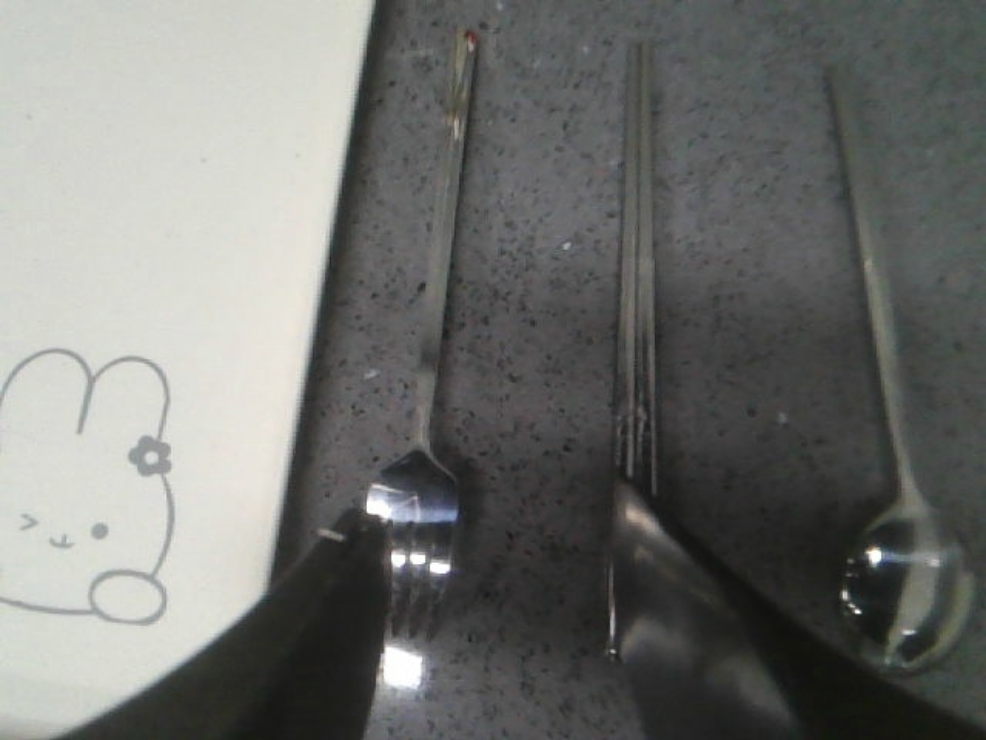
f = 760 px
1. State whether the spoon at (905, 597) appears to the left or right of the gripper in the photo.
Right
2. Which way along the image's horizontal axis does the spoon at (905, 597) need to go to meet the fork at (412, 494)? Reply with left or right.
Left
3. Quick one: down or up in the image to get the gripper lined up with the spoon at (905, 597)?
Down
